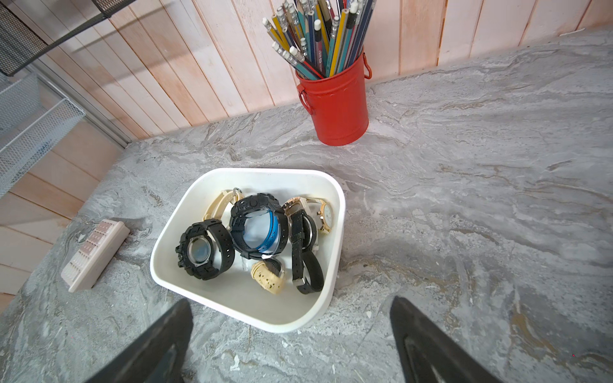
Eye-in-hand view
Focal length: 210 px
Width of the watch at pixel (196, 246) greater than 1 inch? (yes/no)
yes
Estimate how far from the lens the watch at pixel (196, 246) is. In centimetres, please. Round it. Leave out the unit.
29
